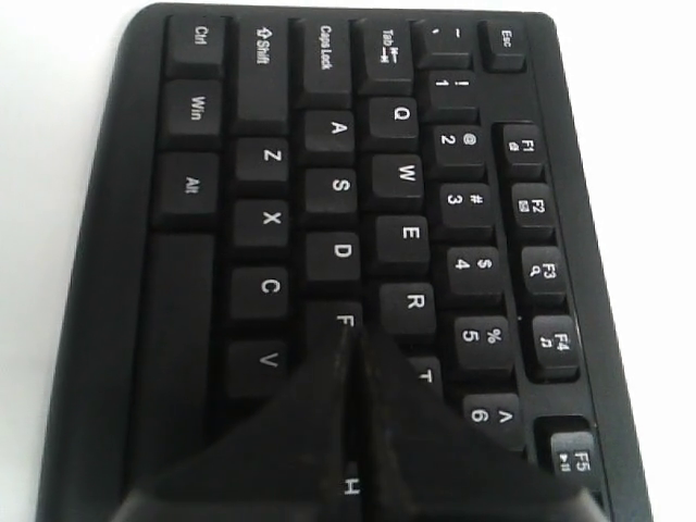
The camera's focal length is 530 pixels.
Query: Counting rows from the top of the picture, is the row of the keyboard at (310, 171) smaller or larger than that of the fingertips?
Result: smaller
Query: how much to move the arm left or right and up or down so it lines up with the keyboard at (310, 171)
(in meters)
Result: left 0.011; up 0.039
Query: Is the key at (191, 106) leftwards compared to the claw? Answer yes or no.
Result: yes
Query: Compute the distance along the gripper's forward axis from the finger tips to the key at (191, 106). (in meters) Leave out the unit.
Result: 0.055
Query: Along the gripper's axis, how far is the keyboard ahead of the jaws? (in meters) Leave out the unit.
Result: 0.045
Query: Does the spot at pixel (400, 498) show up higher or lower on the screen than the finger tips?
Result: lower
